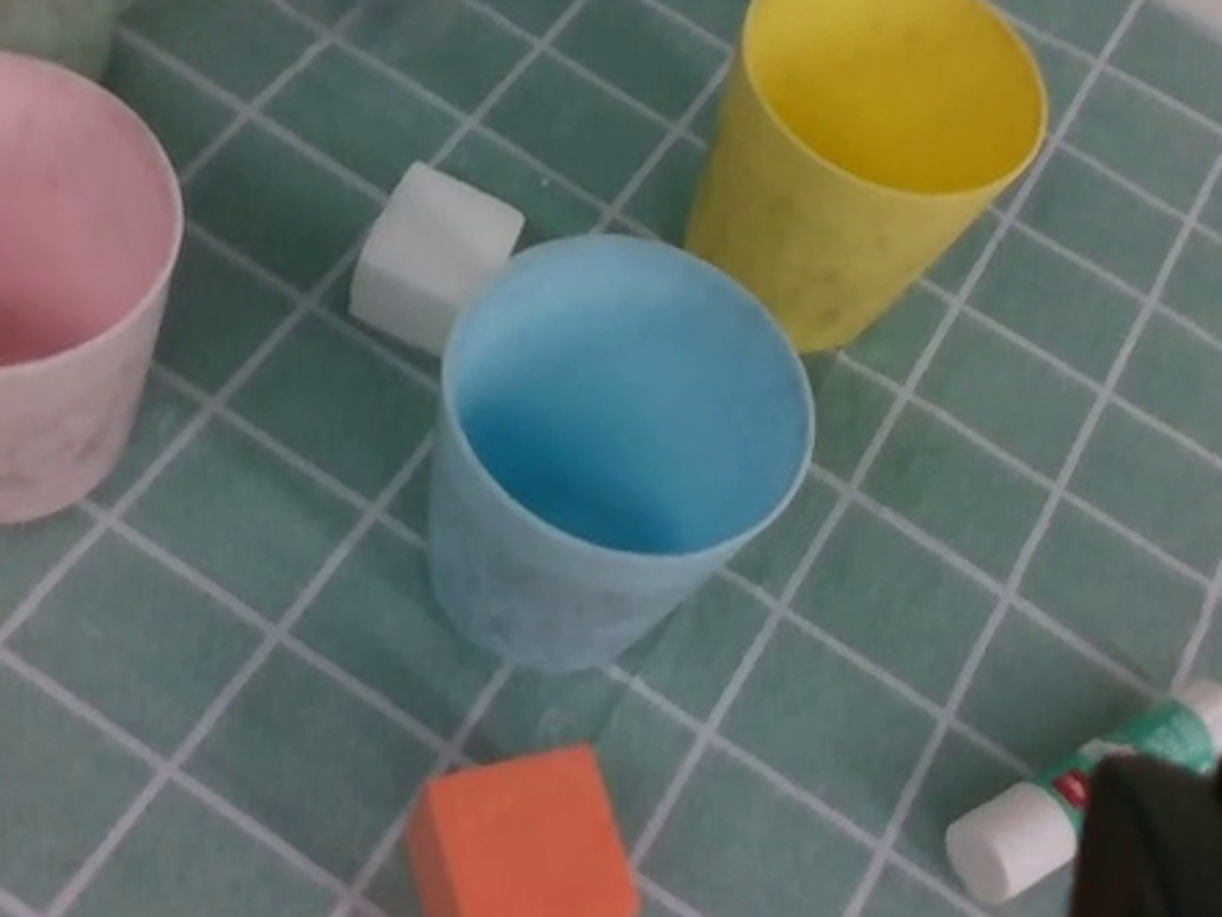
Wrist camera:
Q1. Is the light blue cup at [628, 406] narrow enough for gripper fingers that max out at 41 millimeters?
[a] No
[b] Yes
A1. a

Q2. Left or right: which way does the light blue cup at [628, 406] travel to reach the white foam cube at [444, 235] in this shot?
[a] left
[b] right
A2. a

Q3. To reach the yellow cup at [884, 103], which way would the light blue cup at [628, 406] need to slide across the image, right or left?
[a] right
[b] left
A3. a

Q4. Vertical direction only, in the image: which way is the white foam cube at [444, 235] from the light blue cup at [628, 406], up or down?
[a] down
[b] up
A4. b

